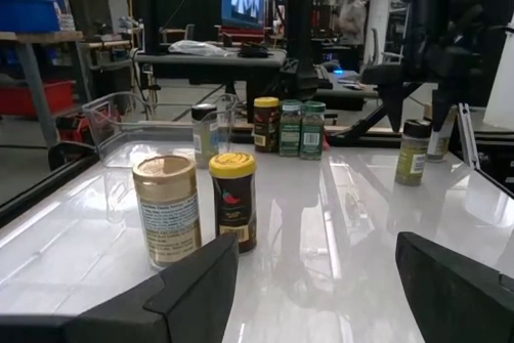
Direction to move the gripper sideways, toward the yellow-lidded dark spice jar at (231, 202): left.
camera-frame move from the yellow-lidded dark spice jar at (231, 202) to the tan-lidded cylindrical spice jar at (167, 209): 6 centimetres left, 1 centimetre down and 4 centimetres back
